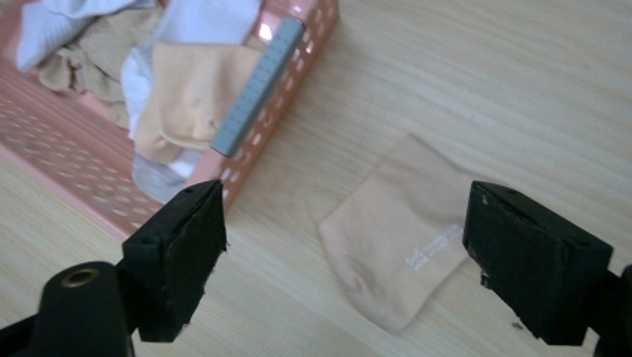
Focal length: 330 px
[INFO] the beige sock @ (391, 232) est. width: 11.6cm
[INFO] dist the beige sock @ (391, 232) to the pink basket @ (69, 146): 24.7cm
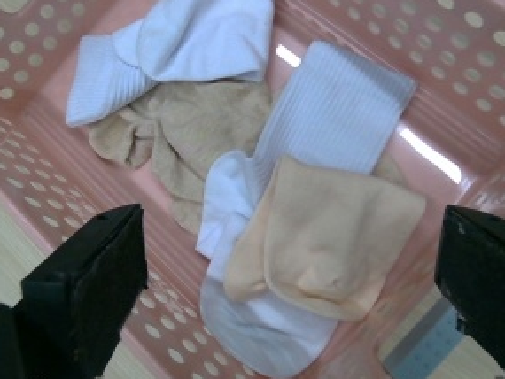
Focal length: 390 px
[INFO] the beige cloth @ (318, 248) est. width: 8.1cm
